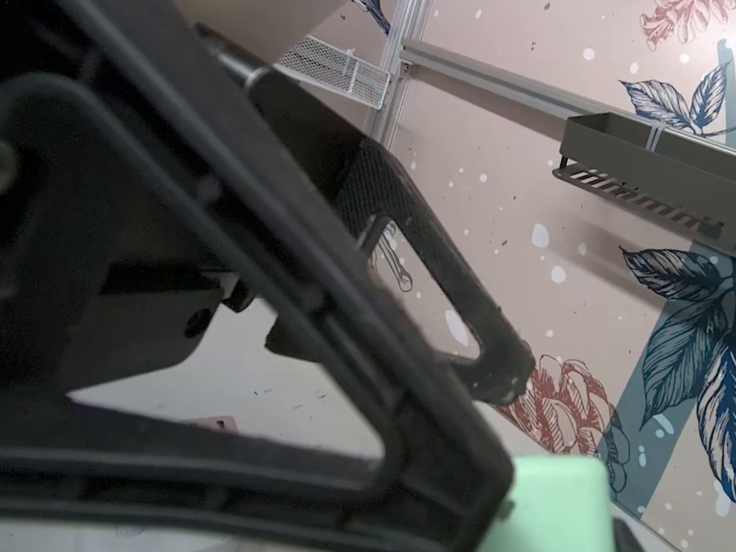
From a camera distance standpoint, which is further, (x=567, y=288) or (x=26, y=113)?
(x=567, y=288)

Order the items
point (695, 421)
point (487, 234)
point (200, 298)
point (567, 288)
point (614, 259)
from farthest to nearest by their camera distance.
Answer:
point (487, 234) → point (567, 288) → point (614, 259) → point (695, 421) → point (200, 298)

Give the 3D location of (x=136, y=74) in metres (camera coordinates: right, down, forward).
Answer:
(-0.022, -0.019, 0.056)

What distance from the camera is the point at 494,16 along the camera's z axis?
28.35 inches

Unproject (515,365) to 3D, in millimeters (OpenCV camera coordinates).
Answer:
(41, 23, 127)

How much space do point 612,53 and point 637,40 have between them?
34mm

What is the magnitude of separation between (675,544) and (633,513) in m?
0.058

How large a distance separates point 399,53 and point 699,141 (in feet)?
1.691

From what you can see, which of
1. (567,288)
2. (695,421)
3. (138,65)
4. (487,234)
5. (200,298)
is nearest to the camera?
(138,65)

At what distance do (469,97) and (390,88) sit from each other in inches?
5.79

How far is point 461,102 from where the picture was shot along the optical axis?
77.3 cm

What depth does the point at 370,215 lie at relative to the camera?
0.479 feet

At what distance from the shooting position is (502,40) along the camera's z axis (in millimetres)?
712

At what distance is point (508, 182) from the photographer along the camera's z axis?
0.715 m

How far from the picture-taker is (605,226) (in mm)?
605

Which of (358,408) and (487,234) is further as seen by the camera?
(487,234)

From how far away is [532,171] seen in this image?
68.4 centimetres

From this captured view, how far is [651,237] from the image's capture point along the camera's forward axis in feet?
1.839

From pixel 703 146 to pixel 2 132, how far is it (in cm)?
58.2

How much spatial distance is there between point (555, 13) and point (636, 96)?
176mm

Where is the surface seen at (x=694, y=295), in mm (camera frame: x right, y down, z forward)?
(406, 24, 523)

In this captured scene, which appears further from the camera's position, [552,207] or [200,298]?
[552,207]

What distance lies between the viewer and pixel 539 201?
2.224ft
